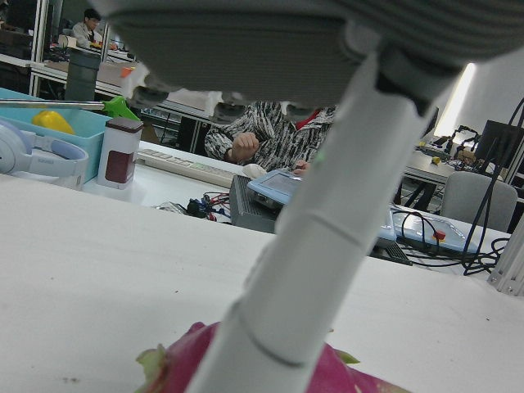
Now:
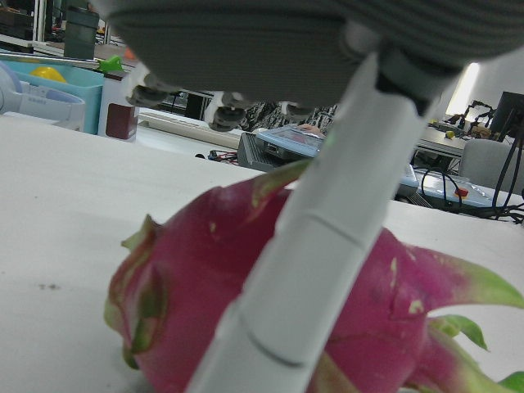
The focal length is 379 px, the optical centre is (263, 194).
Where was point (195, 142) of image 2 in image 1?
[189, 181]
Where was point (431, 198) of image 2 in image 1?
[410, 241]
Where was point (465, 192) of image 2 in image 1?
[442, 235]
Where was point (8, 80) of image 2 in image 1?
[19, 142]
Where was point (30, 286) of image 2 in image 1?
[55, 380]
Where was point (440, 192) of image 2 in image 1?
[419, 235]
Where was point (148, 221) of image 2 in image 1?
[160, 352]
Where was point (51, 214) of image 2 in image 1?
[66, 298]
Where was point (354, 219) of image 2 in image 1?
moved
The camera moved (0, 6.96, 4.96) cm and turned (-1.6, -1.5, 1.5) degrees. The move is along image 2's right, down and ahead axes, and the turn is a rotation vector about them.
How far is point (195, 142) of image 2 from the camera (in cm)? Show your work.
In image 1: (189, 181)
Lens distortion: small
With the camera's turn undone = (189, 181) rotated by (1.6, 1.5, -1.5) degrees = (199, 172)
Disparity in y = 172 − 142 = 30 px
Pixels from centre = 172 − 194 = -22 px
Depth = (focal length × move down − pixels from centre × move ahead) ÷ disparity = (379 × 6.96 − (-22) × 4.96) ÷ 30 = (2637.84 − (-109.12)) ÷ 30 = 2746.96 ÷ 30 = 91.6 cm
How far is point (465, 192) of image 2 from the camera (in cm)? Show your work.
In image 1: (442, 235)
Lens distortion: small
With the camera's turn undone = (442, 235) rotated by (1.6, 1.5, -1.5) degrees = (455, 220)
Disparity in y = 220 − 192 = 28 px
Pixels from centre = 220 − 194 = 26 px
Depth = (focal length × move down − pixels from centre × move ahead) ÷ disparity = (379 × 6.96 − 26 × 4.96) ÷ 28 = (2637.84 − 128.96) ÷ 28 = 2508.88 ÷ 28 = 89.6 cm
